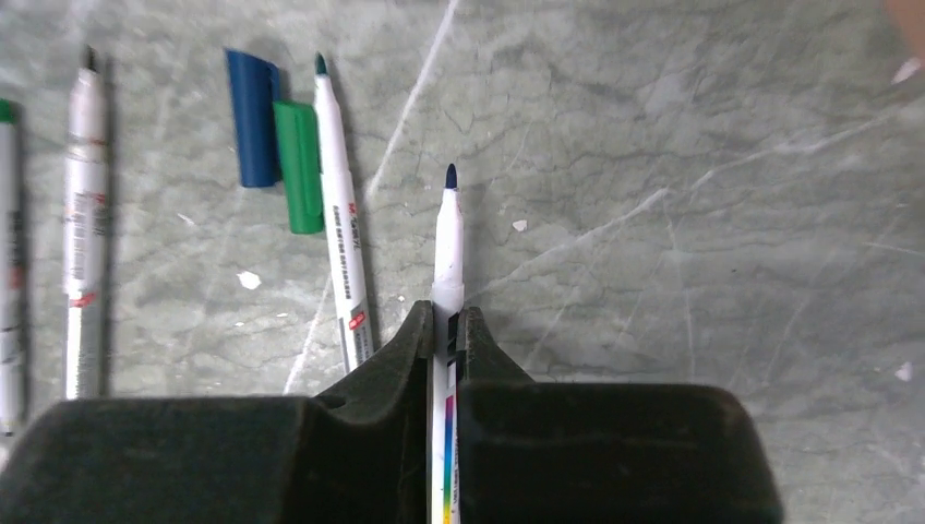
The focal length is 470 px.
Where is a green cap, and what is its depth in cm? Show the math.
Position in the image: (297, 119)
Edges: (294, 102), (307, 232)
Size in the image = √((307 − 294)² + (232 − 102)²) = 131 px
Real size ≈ 4.0 cm
Distance from the camera = focal length × real size ÷ size in the image = 470 × 4.0 ÷ 131 = 14.4 cm
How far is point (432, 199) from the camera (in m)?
0.156
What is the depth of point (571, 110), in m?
0.145
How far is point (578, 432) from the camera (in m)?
0.033
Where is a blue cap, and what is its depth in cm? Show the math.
Position in the image: (252, 71)
Edges: (251, 55), (266, 186)
Size in the image = √((266 − 251)² + (186 − 55)²) = 132 px
Real size ≈ 3.9 cm
Distance from the camera = focal length × real size ÷ size in the image = 470 × 3.9 ÷ 132 = 13.9 cm
